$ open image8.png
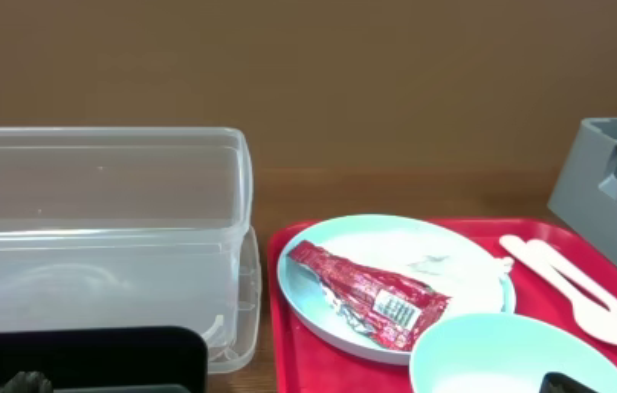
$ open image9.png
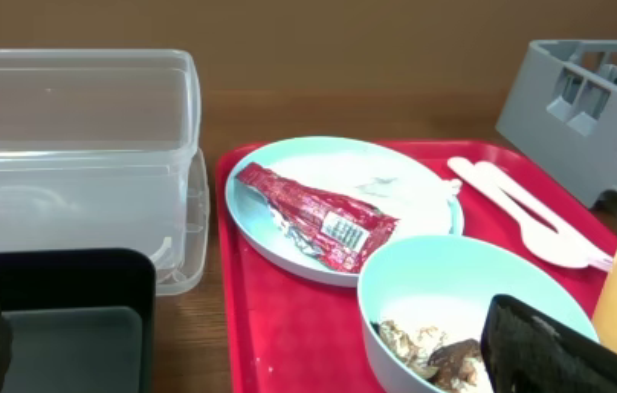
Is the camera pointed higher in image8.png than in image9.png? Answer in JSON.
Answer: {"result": "yes"}
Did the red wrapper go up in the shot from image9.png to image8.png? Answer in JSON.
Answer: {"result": "no"}
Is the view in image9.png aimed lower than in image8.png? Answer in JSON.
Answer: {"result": "yes"}
